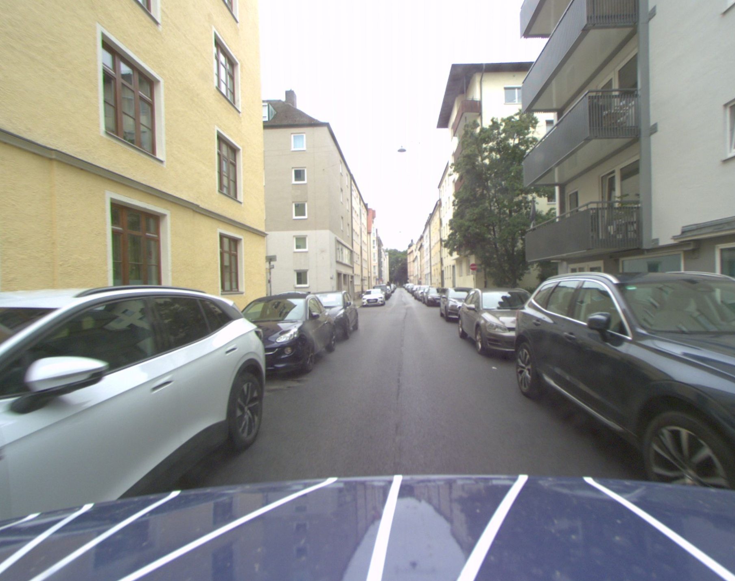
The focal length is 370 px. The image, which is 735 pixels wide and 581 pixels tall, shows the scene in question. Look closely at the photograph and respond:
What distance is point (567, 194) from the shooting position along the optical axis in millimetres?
12908

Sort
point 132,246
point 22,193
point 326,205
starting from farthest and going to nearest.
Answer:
point 326,205 → point 132,246 → point 22,193

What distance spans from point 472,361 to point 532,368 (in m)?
3.56

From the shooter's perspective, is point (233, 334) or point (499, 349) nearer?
point (233, 334)

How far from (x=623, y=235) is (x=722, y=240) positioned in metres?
3.01

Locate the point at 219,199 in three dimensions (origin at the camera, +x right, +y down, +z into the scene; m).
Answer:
(-4.69, -2.93, 12.44)

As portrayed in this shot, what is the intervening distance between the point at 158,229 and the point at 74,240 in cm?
256

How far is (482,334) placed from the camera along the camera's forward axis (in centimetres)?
766

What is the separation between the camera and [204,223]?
11.5 meters

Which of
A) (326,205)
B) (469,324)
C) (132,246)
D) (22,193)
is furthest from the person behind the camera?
(326,205)

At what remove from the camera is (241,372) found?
3.74 meters

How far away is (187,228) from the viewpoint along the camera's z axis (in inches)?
412

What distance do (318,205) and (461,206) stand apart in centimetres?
1141

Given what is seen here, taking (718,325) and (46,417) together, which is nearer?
(46,417)

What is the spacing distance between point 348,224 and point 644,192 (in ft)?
109

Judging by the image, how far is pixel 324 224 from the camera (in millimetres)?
30178

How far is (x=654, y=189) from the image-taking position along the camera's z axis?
27.3ft

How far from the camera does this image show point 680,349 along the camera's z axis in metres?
3.54

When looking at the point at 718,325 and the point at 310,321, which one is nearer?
the point at 718,325

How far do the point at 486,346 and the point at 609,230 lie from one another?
6.71 meters

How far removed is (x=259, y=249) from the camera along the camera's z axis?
15720 mm

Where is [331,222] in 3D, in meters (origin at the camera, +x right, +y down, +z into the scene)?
(-2.74, -5.56, 30.78)

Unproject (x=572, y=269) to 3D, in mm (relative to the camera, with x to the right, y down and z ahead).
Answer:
(7404, -743, 12678)
